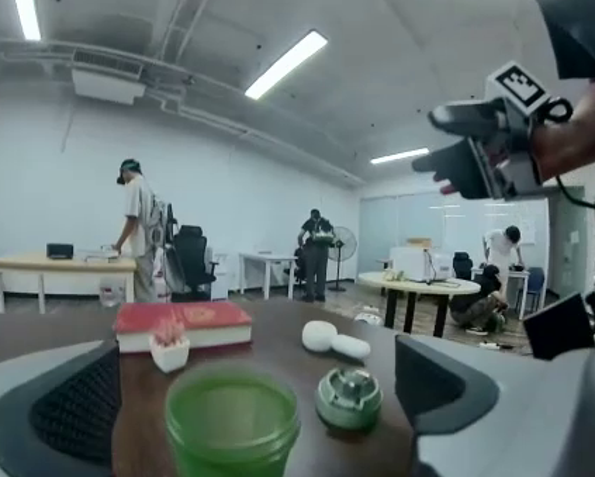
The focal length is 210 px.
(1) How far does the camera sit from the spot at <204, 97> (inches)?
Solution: 116.8 in
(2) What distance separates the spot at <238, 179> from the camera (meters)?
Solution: 3.637 m
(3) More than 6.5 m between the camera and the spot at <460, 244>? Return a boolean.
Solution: false
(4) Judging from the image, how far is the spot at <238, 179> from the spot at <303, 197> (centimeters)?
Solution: 164.8 cm
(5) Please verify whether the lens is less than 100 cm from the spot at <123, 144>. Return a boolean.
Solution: false
